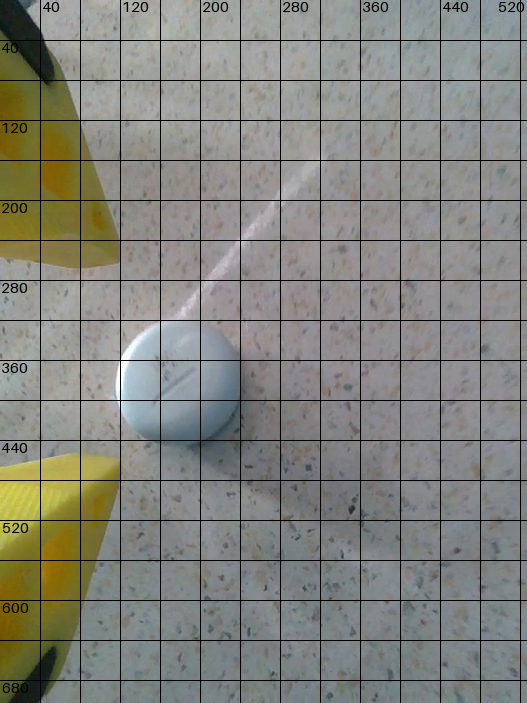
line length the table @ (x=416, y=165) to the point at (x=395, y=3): 10.0 cm
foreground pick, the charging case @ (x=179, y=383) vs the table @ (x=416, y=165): the charging case
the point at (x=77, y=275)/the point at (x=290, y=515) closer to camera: the point at (x=290, y=515)
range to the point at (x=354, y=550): 14.5 cm
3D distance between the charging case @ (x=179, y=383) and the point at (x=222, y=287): 5.3 cm
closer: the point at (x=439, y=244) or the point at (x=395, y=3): the point at (x=439, y=244)
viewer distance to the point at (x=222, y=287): 18.8 cm
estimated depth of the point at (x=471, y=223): 17.0 cm
